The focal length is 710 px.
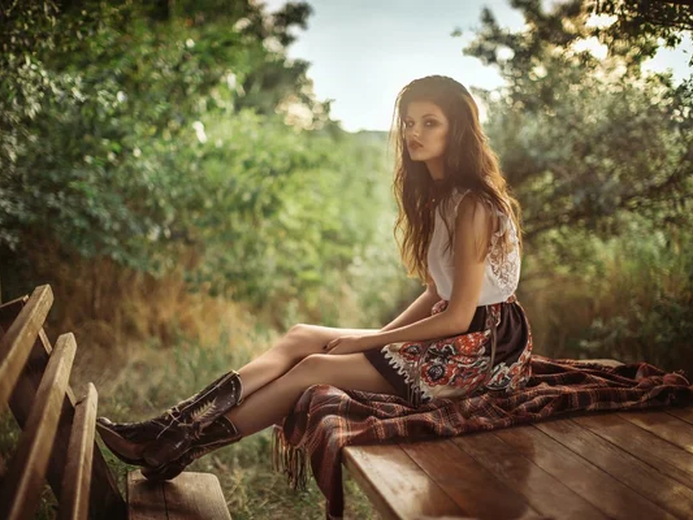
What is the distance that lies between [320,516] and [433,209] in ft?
5.10

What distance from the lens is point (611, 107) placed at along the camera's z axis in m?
4.24

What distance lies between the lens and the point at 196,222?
574 cm

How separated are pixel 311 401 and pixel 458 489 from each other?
0.70m

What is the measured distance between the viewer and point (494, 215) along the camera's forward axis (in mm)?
2670

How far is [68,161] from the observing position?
460cm

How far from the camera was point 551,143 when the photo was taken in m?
4.70

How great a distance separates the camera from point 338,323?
19.8ft

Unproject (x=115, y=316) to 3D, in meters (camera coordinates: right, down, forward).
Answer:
(-1.76, 0.43, 5.40)

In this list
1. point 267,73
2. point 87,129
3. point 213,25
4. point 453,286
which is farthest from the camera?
point 267,73

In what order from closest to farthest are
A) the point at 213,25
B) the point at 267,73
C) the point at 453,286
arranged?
1. the point at 453,286
2. the point at 213,25
3. the point at 267,73

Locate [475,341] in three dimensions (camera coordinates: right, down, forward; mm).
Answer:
(481, 304, 2640)

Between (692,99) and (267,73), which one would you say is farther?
(267,73)

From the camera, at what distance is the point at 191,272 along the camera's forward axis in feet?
19.0

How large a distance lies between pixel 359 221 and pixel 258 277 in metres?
2.44

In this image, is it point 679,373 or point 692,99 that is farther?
point 692,99

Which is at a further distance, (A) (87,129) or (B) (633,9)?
(A) (87,129)

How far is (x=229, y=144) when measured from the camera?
19.6 ft

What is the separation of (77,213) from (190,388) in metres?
1.34

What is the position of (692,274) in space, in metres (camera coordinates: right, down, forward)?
(1.87, 0.08, 3.80)

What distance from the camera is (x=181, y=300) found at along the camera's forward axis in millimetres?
5871

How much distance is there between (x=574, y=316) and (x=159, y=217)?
318cm

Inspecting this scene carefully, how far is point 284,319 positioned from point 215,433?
12.6ft
